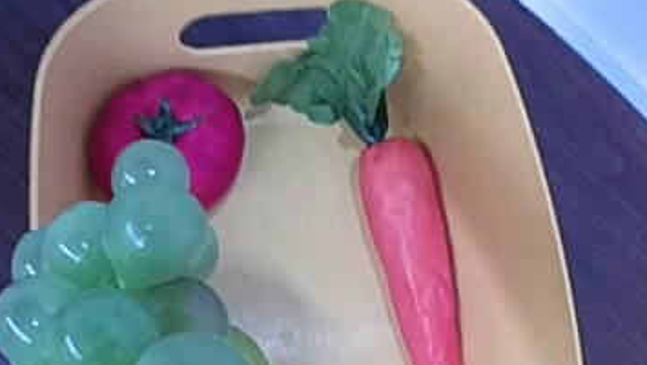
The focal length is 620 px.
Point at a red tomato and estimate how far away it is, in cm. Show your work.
Pixel: (177, 106)
Edges: (95, 126), (243, 145)
Size in pixels = √((243 − 95)² + (145 − 126)²) = 149 px
True size ≈ 7.4 cm
Distance = focal length × true size ÷ size in pixels = 620 × 7.4 ÷ 149 = 30.8 cm
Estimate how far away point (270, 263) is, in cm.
34.5
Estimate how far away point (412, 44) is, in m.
0.31
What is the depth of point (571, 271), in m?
0.37
